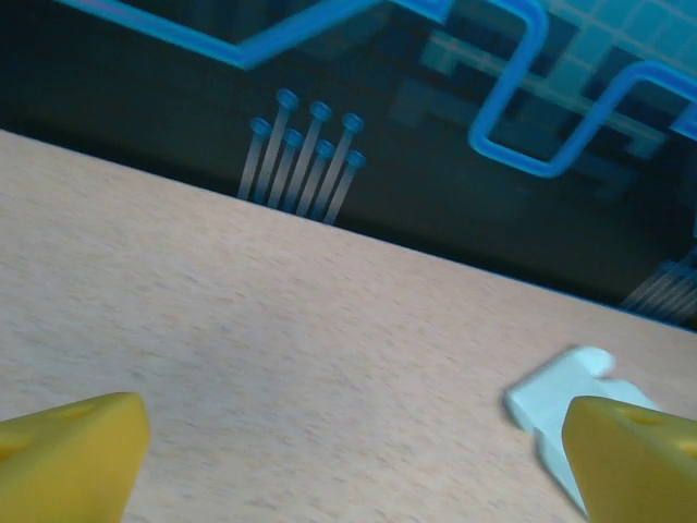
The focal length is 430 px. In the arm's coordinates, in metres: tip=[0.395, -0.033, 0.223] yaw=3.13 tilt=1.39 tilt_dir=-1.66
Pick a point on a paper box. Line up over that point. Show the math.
Paper box: pixel (555, 398)
Going straight down, the gripper lands: below the picture
Gap right in the picture ≈ 0.318 m
Gap up in the picture ≈ 0.211 m
Picture right, in the arm's axes = (cos(yaw), sin(yaw)) = (cos(3.13), sin(3.13)) = (-1.000, 0.012)
Picture up, in the arm's axes = (-sin(yaw), cos(yaw)) = (-0.012, -1.000)
Move = gap right * picture right + gap up * picture up = 0.318 * (-1.000, 0.012) + 0.211 * (-0.012, -1.000) = (-0.321, -0.207) m
Target = tip + move = (0.395, -0.033) + (-0.321, -0.207) = (0.074, -0.240) m
Length of the move = sqrt((-0.321)^2 + (-0.207)^2) = 0.382 m
Lined up already (within 0.02 m)? 0.382 >= 0.02, so no
